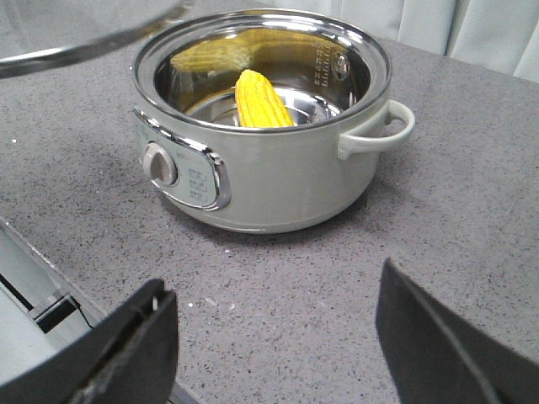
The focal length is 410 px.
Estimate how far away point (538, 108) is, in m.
0.570
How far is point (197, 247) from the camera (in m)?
0.398
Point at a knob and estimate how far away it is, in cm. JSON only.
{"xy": [157, 163], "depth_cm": 35.1}
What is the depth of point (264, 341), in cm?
33.0
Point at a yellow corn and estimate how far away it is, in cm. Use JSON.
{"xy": [261, 108], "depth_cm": 40.3}
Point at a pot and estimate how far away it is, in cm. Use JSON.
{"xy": [248, 180], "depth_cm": 33.2}
